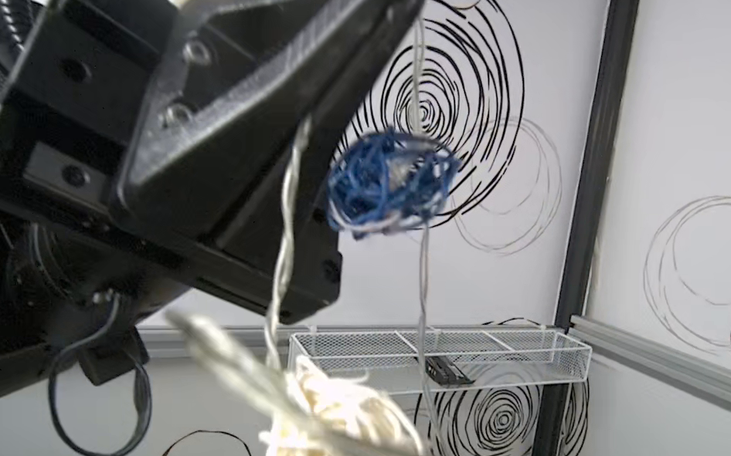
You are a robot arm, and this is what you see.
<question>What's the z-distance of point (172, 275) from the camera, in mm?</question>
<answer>About 157 mm.</answer>
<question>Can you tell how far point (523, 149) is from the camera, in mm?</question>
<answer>It's roughly 789 mm from the lens.</answer>
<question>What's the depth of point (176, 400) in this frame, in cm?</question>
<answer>Depth: 63.2 cm.</answer>
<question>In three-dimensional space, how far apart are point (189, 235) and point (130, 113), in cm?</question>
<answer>Somewhere around 3.7 cm.</answer>
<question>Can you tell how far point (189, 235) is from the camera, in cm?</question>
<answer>13.6 cm, roughly.</answer>
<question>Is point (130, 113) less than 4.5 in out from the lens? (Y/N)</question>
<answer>N</answer>
